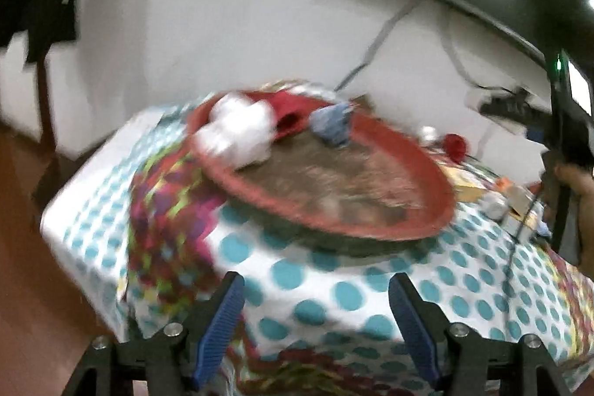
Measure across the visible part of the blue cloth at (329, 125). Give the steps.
True size ~ 5.5 cm
Endpoints: (327, 143), (332, 105)
Apparent size = sqrt((332 - 327)**2 + (143 - 105)**2) = 38 px
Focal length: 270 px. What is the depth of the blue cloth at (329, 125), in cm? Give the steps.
Distance from the camera = focal length * true size / apparent size = 270 * 5.5 / 38 = 39.1 cm
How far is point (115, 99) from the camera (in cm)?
68.1
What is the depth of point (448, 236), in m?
0.286
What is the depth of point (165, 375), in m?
0.052
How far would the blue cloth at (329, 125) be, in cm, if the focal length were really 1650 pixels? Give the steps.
Distance from the camera = focal length * true size / apparent size = 1650 * 5.5 / 38 = 238.8 cm
